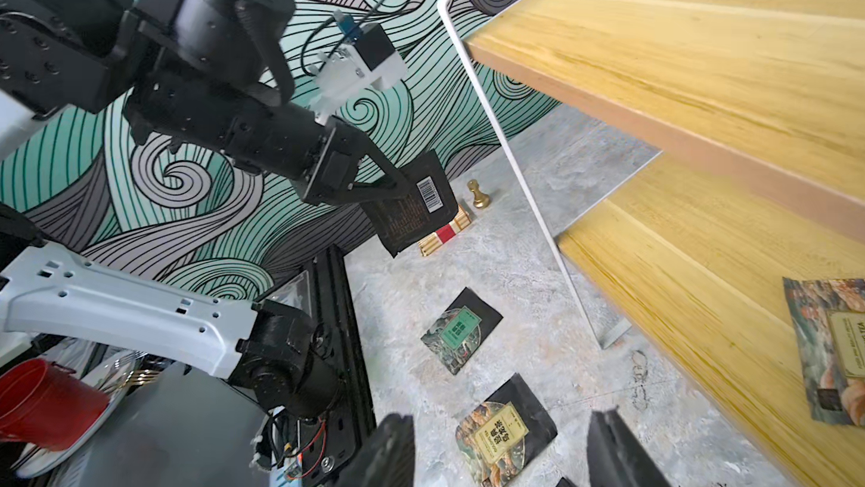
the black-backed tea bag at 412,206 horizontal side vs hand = left
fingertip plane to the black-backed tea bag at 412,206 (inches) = 11.7
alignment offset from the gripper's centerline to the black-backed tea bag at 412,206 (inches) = left by 3.3 and down by 3.7
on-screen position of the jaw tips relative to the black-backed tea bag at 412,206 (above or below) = below
